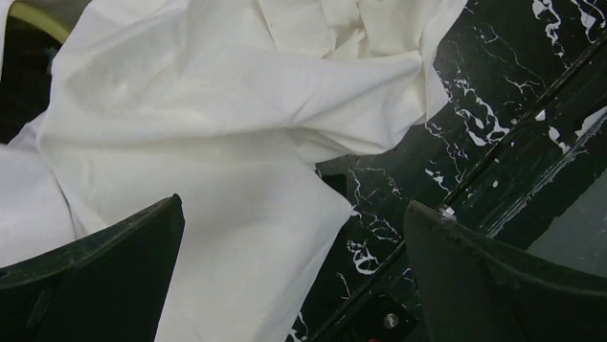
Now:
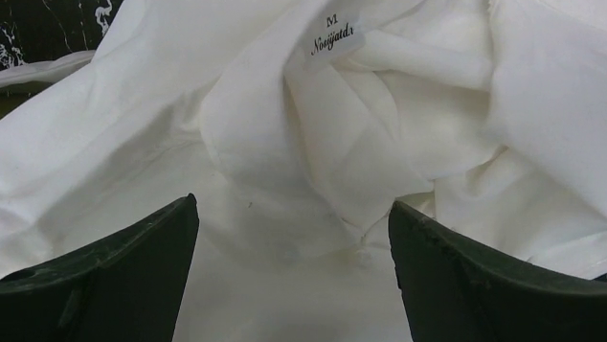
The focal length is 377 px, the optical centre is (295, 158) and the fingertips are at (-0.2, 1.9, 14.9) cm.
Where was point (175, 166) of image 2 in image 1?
[224, 4]
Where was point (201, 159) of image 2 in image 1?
out of view
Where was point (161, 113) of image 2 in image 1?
out of view
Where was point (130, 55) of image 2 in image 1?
out of view
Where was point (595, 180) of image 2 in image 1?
out of view
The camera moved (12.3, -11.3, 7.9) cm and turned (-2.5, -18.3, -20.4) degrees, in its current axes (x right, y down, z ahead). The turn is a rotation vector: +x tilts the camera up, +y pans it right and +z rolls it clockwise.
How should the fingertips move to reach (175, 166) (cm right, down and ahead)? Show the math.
In image 1: (224, 4)
Lens distortion: small
With the camera's turn undone = (224, 4) rotated by (2.5, 18.3, 20.4) degrees = (406, -12)
Disparity in x = 406 - 175 = 231 px
Pixels from centre = 406 - 295 = 111 px
Depth = (focal length * move right - pixels from centre * move ahead) / disparity = (377 * 12.3 - 111 * 7.9) / 231 = (4637.1 - 876.9) / 231 = 3760.2 / 231 = 16.3 cm
Right of the camera = (x - centre x) * depth / focal length = (175 - 295) * 16.3 / 377 = -5.2 cm
Down from the camera = (y - centre y) * depth / focal length = (166 - 158) * 16.3 / 377 = 0.3 cm
From the fingertips = (right, down, depth) - fingertips = (-5.2, 0.3, 16.3) - (-0.2, 1.9, 14.9) = (-5.0, -1.6, 1.4) cm
Between the fingers? no
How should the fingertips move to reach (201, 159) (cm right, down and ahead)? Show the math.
In image 1: out of view, so can't triangulate
Estimated depth ~ 16.3 cm
Right of the camera = (x - centre x) * depth / focal length = (201 - 295) * 16.3 / 377 = -4.1 cm
Down from the camera = (y - centre y) * depth / focal length = (159 - 158) * 16.3 / 377 = 0.0 cm
From the fingertips = (right, down, depth) - fingertips = (-4.1, 0.0, 16.3) - (-0.2, 1.9, 14.9) = (-3.9, -1.9, 1.4) cm
Between the fingers? no
